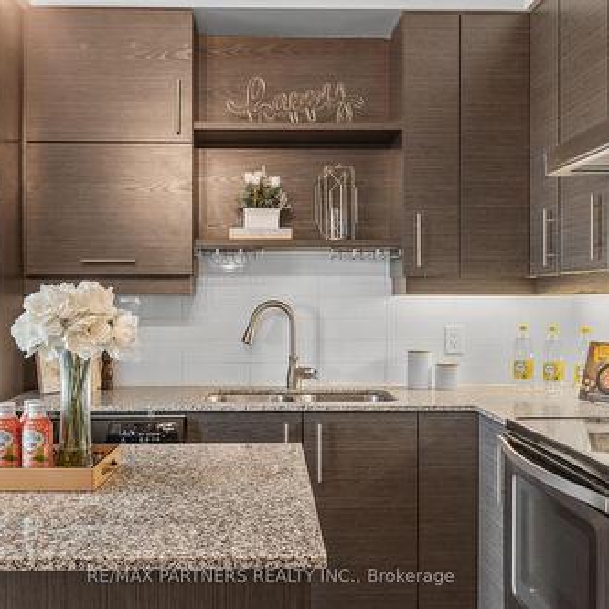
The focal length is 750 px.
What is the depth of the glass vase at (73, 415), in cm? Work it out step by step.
Endpoints: (75, 353), (74, 467)
Physical size ≈ 23.4 cm
Apparent size = √((75 - 74)² + (467 - 353)²) = 114 px
Depth = focal length · physical size / apparent size = 750 · 23.4 / 114 = 153.9 cm
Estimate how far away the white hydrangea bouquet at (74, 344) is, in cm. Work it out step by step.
Endpoints: (115, 294), (57, 460)
Physical size ≈ 35.7 cm
Apparent size = √((115 - 57)² + (460 - 294)²) = 176 px
Depth = focal length · physical size / apparent size = 750 · 35.7 / 176 = 152.1 cm
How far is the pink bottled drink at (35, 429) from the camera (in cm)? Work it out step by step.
Endpoints: (36, 399), (38, 468)
Physical size ≈ 13.8 cm
Apparent size = √((38 - 36)² + (468 - 399)²) = 69 px
Depth = focal length · physical size / apparent size = 750 · 13.8 / 69 = 150.0 cm
